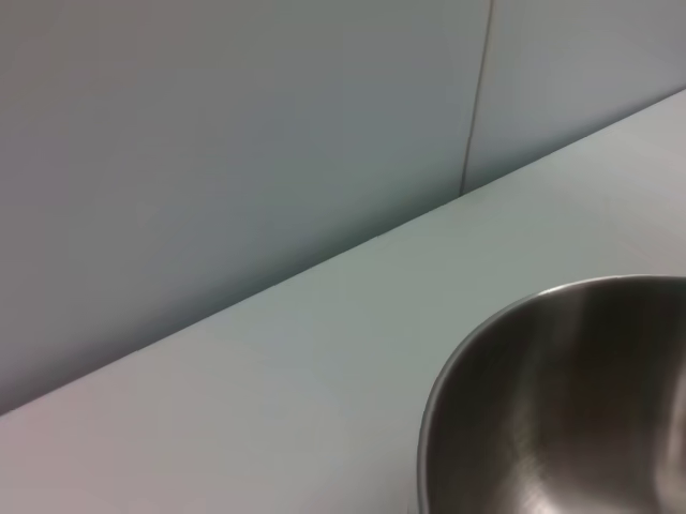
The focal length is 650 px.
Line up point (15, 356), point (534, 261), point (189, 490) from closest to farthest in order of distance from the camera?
point (189, 490), point (15, 356), point (534, 261)

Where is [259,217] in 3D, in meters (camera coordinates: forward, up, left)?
(0.390, 0.025, 0.045)

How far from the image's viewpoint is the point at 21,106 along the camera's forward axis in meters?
0.271

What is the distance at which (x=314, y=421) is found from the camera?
31.5 cm

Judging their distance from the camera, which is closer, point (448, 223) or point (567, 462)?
point (567, 462)

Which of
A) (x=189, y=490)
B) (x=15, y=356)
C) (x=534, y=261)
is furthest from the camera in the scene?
(x=534, y=261)

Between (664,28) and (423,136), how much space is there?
29.7 cm

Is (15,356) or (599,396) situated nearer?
(599,396)

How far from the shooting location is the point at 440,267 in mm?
417

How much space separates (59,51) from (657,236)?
1.246 ft

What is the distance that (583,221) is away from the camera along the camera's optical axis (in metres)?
0.461

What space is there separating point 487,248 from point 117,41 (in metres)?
0.260

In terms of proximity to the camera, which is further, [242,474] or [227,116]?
[227,116]

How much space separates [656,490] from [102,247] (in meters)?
0.279

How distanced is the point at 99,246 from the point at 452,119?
258 mm

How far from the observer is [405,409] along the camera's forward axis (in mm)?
321

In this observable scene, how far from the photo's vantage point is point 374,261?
0.421 metres

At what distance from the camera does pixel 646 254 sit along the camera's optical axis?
427mm

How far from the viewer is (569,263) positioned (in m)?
0.419

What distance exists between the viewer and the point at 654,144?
559 mm

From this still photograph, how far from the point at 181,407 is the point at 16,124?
14.8 centimetres

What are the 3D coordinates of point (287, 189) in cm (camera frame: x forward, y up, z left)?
(39.3, 4.3, 2.9)

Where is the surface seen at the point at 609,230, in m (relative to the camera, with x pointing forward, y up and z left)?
(0.450, 0.020, -0.187)
